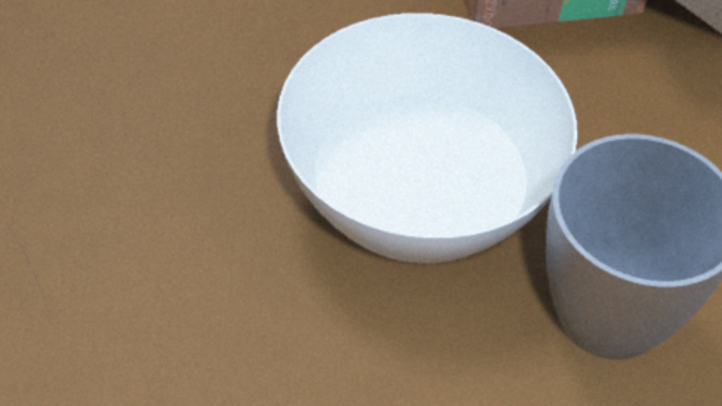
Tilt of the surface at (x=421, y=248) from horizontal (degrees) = 72°
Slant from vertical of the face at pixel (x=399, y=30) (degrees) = 14°
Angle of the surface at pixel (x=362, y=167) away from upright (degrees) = 90°
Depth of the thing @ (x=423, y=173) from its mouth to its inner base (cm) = 4.0 centimeters
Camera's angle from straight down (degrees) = 38°
